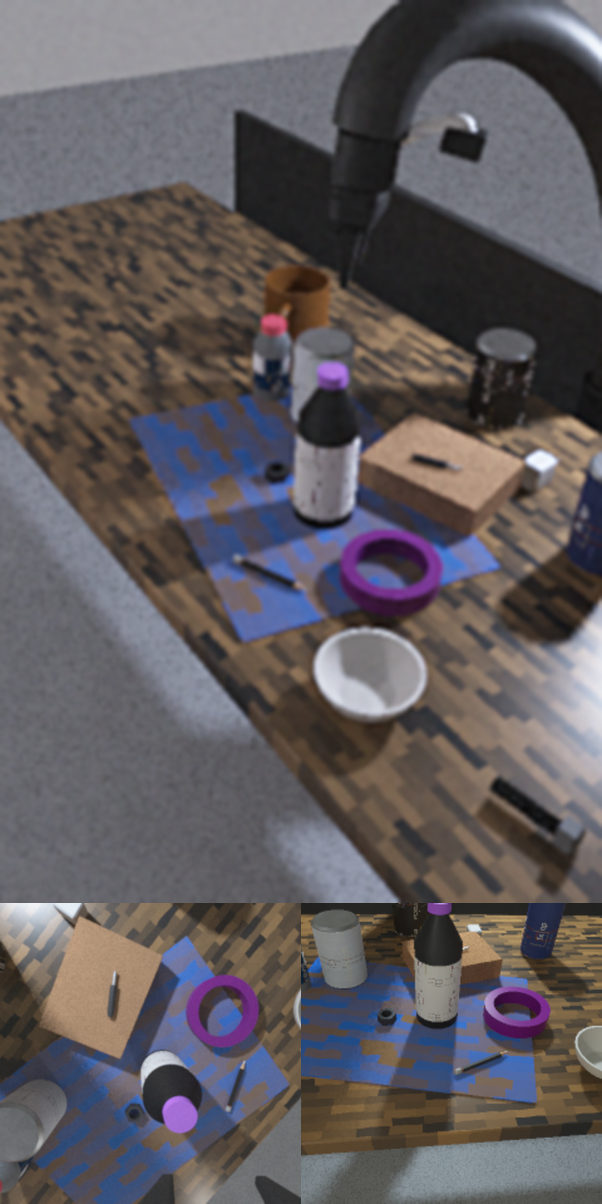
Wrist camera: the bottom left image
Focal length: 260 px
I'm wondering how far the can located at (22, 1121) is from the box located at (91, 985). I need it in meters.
0.187 m
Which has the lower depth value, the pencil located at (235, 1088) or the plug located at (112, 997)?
the plug
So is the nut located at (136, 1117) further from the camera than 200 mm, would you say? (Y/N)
Y
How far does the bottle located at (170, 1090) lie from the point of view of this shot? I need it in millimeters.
256 mm
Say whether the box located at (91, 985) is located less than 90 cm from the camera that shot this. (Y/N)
Y
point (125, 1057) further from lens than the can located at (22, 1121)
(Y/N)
Y
